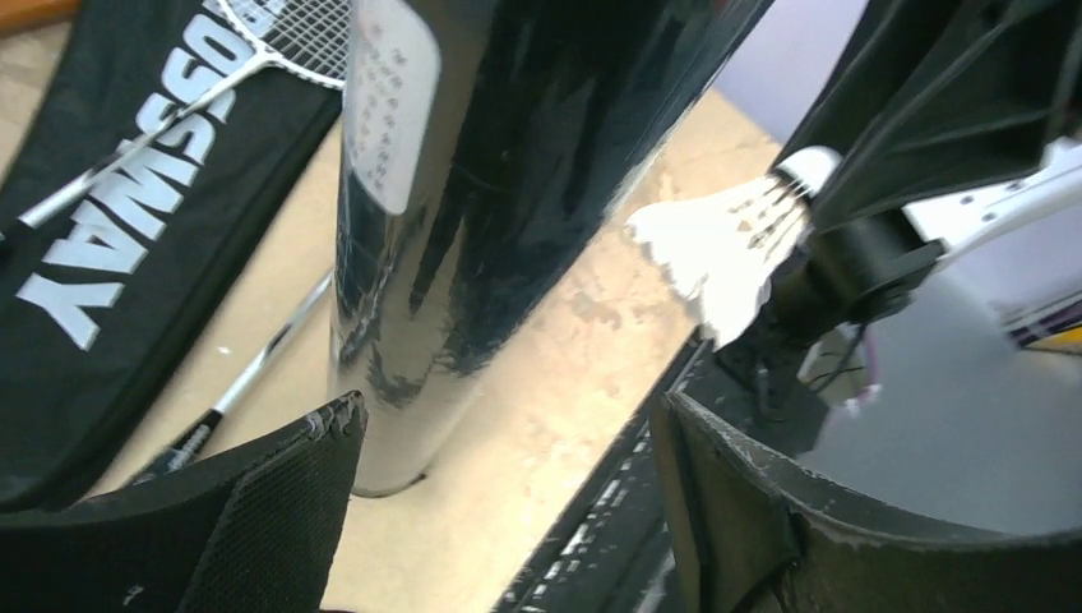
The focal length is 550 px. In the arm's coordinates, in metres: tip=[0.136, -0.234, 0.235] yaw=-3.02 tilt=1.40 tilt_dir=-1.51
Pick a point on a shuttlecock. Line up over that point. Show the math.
Shuttlecock: at (718, 239)
Going straight down, the gripper lands at: (415, 543)
Error right in the picture ≈ 0.072 m
Error up in the picture ≈ 0.074 m
Picture right, in the arm's axes = (cos(yaw), sin(yaw)) = (cos(-3.02), sin(-3.02)) = (-0.993, -0.121)
Picture up, in the arm's axes = (-sin(yaw), cos(yaw)) = (0.121, -0.993)
Move = error right * picture right + error up * picture up = 0.072 * (-0.993, -0.121) + 0.074 * (0.121, -0.993) = (-0.063, -0.082) m
Goal = tip + move = (0.136, -0.234) + (-0.063, -0.082) = (0.073, -0.316) m
Distance to move = sqrt((-0.063)^2 + (-0.082)^2) = 0.103 m
Lined up already (within 0.02 m)? 0.103 >= 0.02, so no
